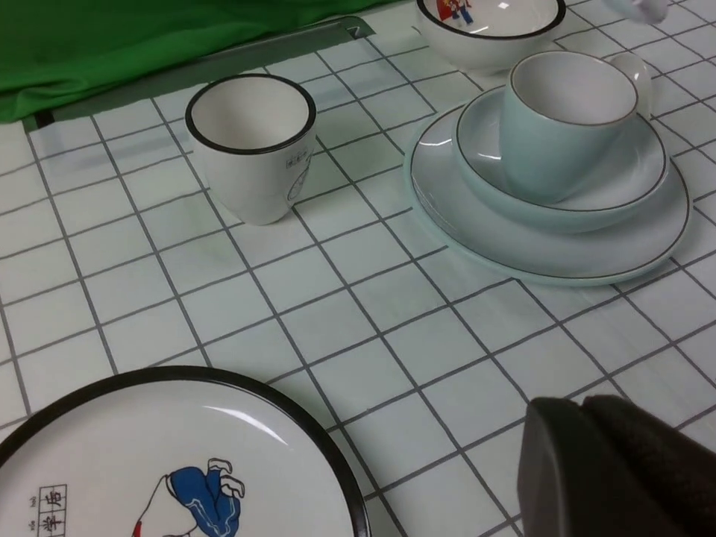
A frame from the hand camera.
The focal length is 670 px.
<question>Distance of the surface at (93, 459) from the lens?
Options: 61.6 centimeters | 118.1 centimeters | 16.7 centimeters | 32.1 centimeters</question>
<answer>32.1 centimeters</answer>
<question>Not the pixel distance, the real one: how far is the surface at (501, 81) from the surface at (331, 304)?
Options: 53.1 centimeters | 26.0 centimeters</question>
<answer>26.0 centimeters</answer>
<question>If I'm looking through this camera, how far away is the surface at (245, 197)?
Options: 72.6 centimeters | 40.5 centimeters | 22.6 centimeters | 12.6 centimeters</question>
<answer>40.5 centimeters</answer>
